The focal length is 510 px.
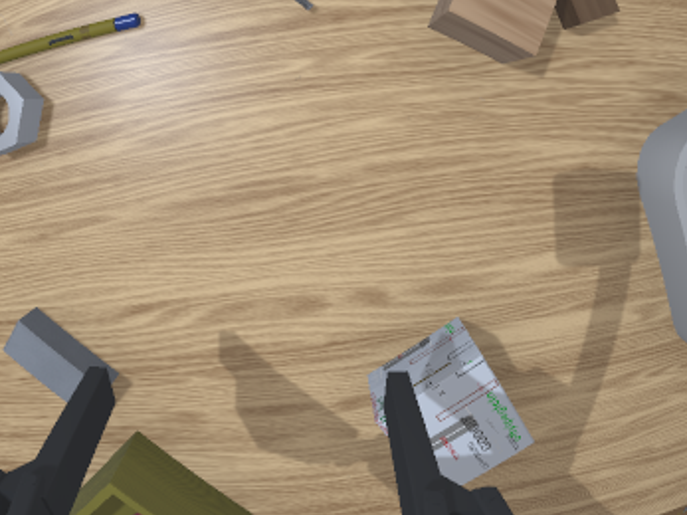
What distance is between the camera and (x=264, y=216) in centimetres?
24.1

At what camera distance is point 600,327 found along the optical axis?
0.27 m

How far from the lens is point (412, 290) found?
0.25m

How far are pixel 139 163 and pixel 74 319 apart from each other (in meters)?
0.10

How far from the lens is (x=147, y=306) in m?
0.25

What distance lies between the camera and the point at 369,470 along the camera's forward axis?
11.22 inches

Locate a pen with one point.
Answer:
[50,42]

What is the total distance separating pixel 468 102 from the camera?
0.23 m

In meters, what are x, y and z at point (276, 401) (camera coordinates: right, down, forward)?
(-0.036, 0.079, 0.269)

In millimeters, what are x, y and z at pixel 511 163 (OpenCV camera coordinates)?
(83, -46, 238)

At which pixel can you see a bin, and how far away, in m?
[171,508], 0.244 m

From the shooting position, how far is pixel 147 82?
219 millimetres

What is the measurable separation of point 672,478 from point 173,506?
1.157 feet

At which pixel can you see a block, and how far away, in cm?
(52, 353), 23.1 cm

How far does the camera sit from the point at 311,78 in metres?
0.22

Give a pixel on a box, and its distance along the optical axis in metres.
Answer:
(456, 403), 0.222 metres
